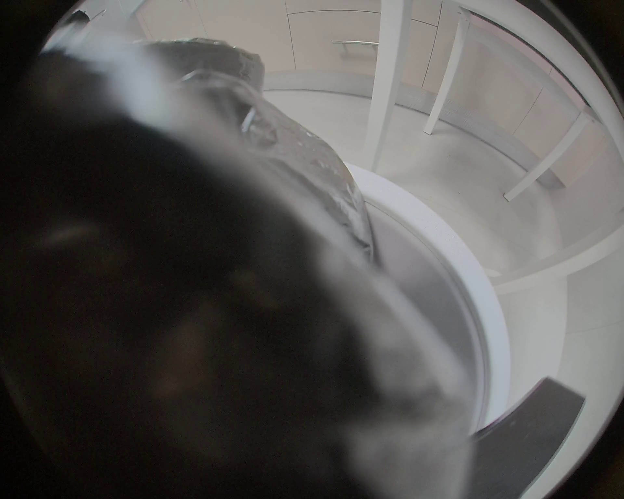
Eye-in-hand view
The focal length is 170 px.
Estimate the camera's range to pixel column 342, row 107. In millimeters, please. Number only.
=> 486
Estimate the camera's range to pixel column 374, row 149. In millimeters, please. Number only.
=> 244
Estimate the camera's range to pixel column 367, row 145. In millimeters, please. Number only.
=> 247
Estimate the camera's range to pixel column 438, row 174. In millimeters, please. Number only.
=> 356
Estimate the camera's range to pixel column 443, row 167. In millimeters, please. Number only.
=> 364
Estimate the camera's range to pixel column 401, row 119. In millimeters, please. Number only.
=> 448
